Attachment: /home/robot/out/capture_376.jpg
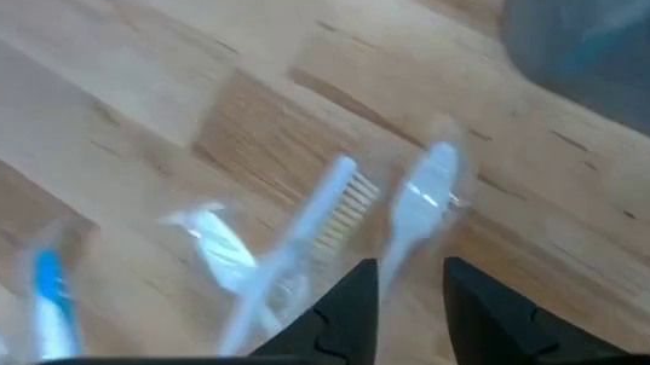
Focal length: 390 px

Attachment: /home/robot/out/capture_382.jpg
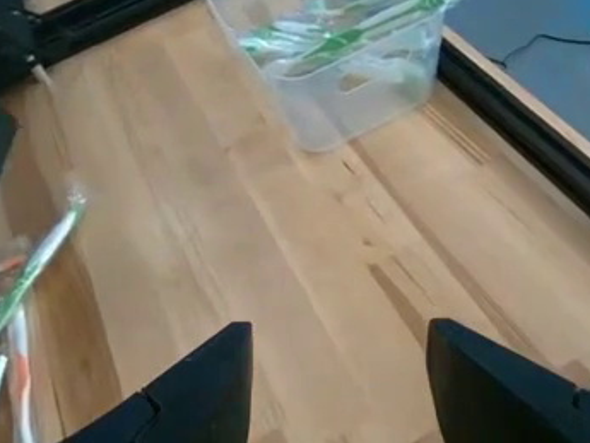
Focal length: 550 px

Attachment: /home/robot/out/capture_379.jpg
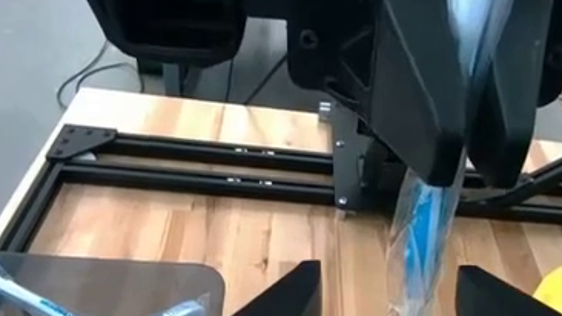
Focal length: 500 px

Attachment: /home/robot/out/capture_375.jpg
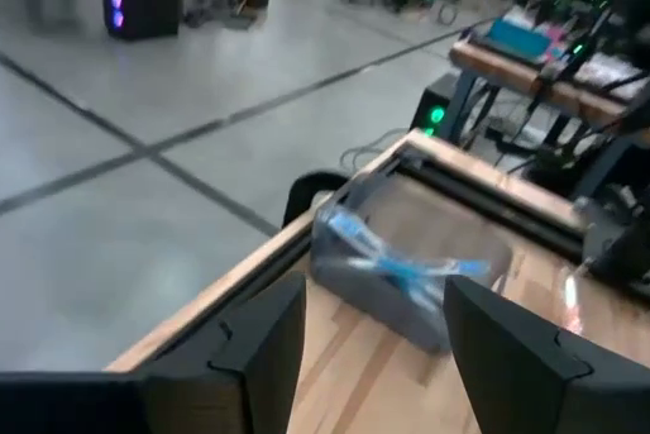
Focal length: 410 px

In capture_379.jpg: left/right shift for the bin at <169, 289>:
Left 15.7 centimeters.
